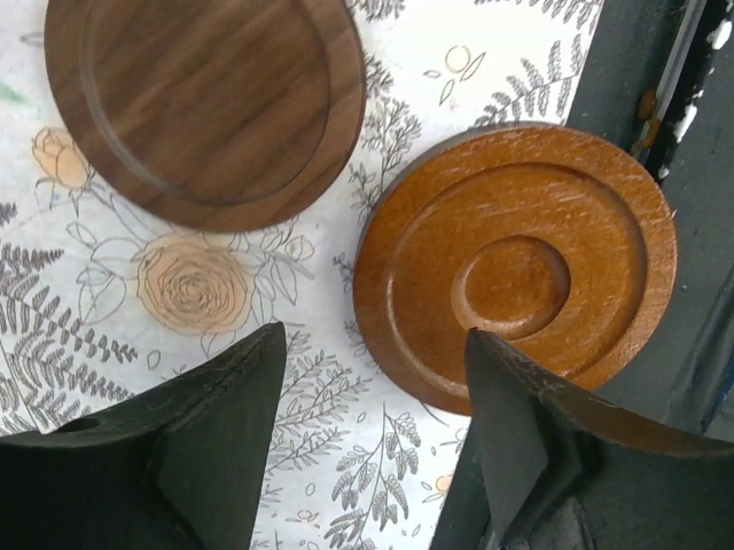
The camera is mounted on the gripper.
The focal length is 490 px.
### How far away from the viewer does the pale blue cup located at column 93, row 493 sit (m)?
No pale blue cup in view

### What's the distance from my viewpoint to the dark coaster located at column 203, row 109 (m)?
0.146

